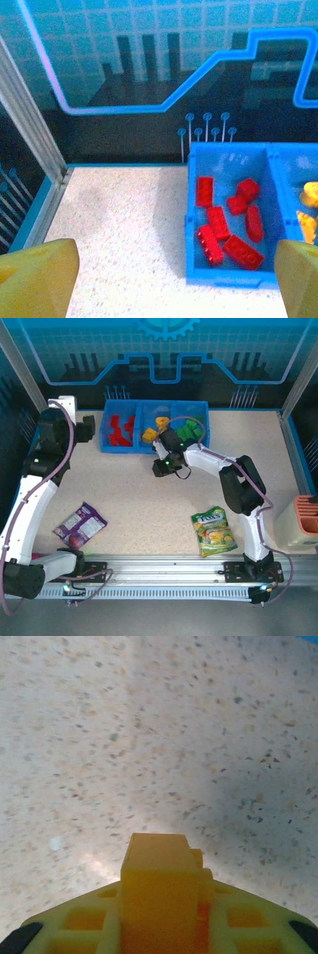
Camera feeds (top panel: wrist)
the red legos near x=218, y=223 offset from gripper (L/R): 7.9 centimeters to the right
gripper advance to level with the red legos near x=218, y=223: 30.2 centimeters
